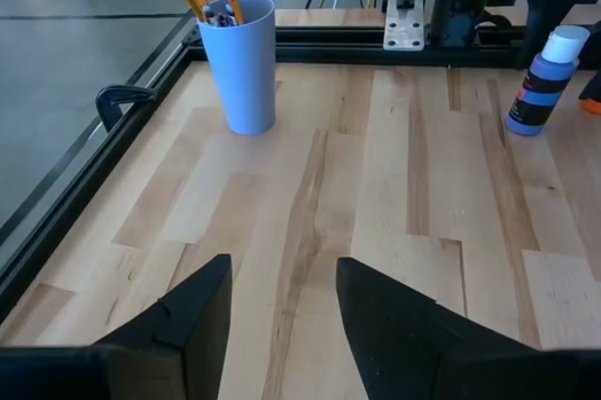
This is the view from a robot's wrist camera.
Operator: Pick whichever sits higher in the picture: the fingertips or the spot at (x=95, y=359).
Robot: The fingertips
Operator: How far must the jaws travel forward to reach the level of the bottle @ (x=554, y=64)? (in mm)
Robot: 255 mm
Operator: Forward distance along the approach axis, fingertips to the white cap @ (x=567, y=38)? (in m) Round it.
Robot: 0.25 m
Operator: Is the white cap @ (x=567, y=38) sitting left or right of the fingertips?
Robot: Right
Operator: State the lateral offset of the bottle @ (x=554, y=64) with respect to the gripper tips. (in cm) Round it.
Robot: Right 26 cm
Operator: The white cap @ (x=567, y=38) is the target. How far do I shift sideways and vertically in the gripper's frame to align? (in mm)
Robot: Right 258 mm and up 83 mm
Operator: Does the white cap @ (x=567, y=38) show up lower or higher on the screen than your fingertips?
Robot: Higher
